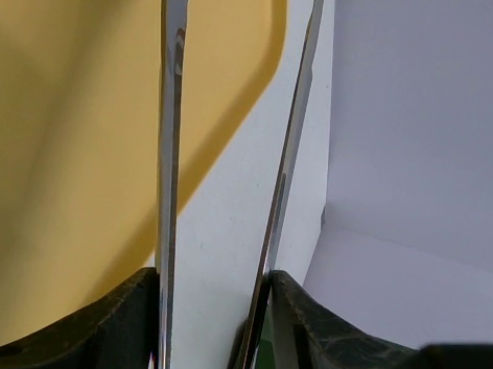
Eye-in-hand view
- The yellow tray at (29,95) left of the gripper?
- Yes.
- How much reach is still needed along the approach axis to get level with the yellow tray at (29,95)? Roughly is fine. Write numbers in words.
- Four centimetres.
